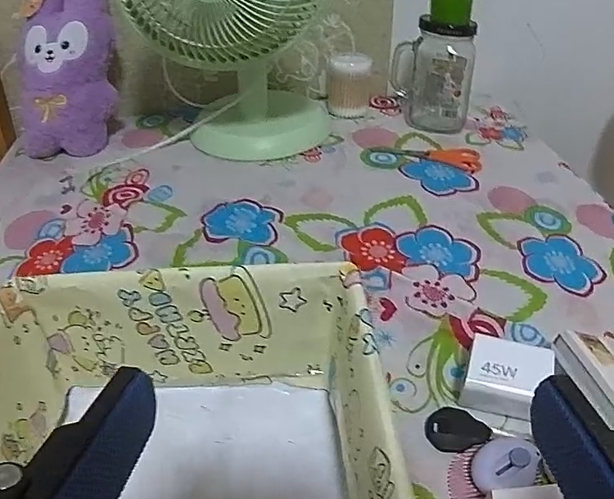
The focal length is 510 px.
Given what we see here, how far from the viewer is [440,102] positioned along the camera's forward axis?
0.582 m

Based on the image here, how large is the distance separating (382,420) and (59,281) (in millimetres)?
182

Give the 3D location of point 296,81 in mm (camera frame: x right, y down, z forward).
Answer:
(-16, -236, 684)

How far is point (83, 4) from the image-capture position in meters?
0.520

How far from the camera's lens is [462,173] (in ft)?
1.718

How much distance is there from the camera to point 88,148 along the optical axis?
56.8cm

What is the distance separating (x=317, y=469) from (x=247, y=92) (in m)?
0.435

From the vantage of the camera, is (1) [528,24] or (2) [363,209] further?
(1) [528,24]

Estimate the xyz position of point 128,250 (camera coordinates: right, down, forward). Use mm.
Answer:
(-157, 1, 424)

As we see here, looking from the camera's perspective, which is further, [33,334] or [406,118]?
[406,118]

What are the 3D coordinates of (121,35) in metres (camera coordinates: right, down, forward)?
(-0.251, -0.281, 0.596)

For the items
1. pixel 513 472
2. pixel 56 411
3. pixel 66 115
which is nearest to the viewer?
pixel 513 472

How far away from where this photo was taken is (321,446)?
0.269 metres

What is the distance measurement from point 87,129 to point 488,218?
465 millimetres

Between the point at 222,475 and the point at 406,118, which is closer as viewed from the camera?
the point at 222,475

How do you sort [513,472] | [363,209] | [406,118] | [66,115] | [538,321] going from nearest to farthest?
[513,472] → [538,321] → [363,209] → [66,115] → [406,118]

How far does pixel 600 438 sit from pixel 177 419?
252mm

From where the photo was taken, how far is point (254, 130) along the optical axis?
56.6 centimetres

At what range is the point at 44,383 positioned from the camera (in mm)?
260

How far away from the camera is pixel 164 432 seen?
275mm

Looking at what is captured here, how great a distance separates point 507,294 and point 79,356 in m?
0.311

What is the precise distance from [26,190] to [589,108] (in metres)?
0.892

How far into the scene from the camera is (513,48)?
696 millimetres
